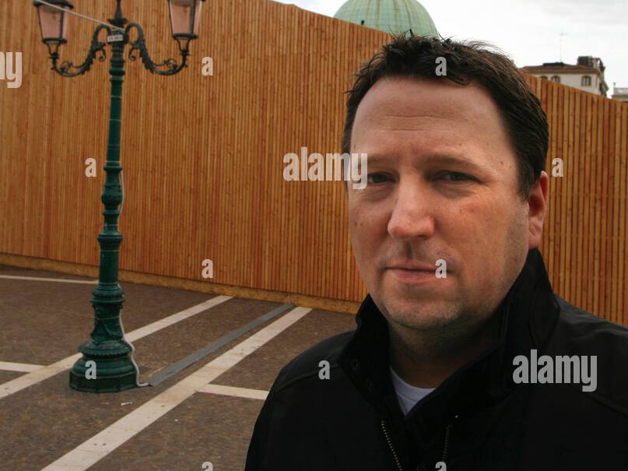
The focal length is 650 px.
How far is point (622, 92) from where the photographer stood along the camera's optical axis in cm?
6975

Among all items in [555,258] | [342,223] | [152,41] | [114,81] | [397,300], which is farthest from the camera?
[152,41]

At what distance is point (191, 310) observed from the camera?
495 inches

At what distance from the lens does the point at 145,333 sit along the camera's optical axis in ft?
34.9

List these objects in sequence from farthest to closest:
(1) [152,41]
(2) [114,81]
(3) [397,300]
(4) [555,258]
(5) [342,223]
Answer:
(1) [152,41], (5) [342,223], (4) [555,258], (2) [114,81], (3) [397,300]

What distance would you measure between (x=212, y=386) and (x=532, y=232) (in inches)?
275

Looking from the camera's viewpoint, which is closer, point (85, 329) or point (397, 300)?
point (397, 300)

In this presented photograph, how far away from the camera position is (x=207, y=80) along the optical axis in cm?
1401

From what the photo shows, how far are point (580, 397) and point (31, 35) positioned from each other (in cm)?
1795

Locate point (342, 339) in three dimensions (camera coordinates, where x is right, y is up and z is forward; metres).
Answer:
(0.09, -0.32, 2.01)

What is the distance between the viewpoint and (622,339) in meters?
1.47

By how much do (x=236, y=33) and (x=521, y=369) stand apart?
13.1 m

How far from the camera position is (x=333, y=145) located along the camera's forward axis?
12.5 m

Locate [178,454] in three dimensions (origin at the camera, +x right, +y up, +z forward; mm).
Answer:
(-1244, -2006, 6087)

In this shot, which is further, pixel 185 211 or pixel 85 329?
pixel 185 211

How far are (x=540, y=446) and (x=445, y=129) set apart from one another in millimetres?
709

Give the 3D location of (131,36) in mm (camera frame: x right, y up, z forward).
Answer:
(-4382, 4779, 15400)

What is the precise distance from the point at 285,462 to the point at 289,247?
11.4 meters

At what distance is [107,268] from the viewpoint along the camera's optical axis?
8.01 m

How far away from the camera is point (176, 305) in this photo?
13.0m

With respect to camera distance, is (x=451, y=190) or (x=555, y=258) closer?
(x=451, y=190)

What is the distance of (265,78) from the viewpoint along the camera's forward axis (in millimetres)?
13177

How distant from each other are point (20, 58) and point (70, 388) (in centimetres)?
1202
